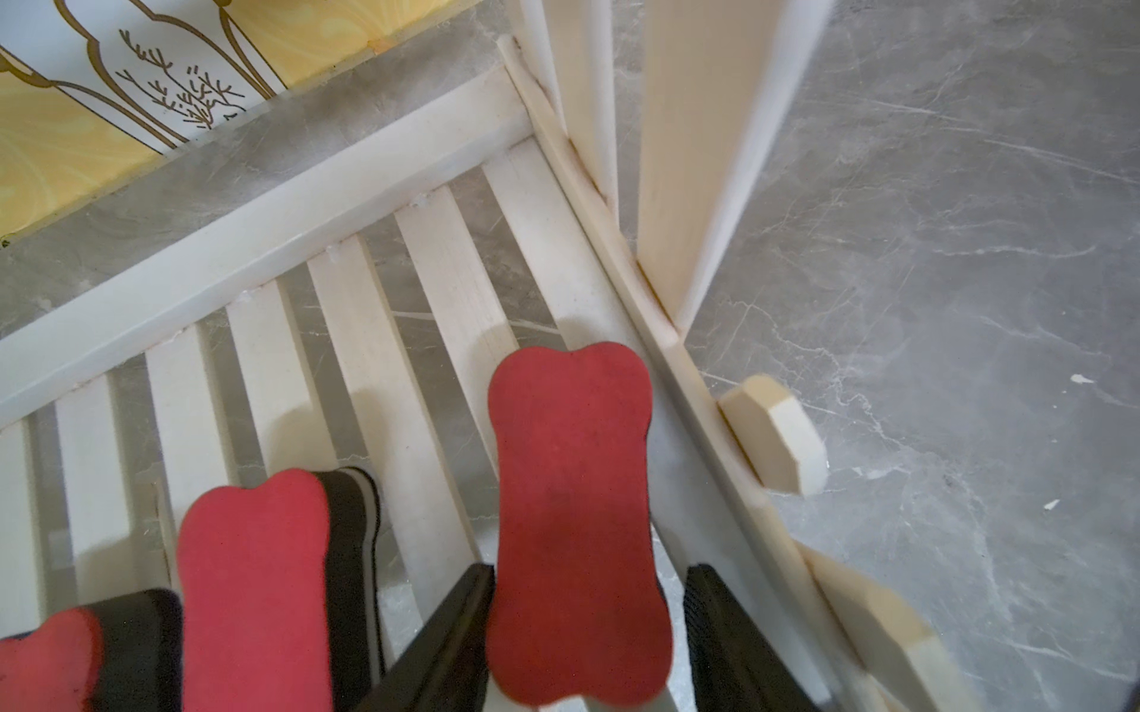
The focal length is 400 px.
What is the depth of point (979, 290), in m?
0.235
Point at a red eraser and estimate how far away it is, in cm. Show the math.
Location: (579, 636)
Edge pixels: (500, 524), (649, 524)
Size in the image = 649 - 500 = 149 px
True size: about 3.2 cm
Distance = focal length * true size / size in the image = 400 * 3.2 / 149 = 8.6 cm
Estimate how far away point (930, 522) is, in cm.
21.3
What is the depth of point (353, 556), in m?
0.097
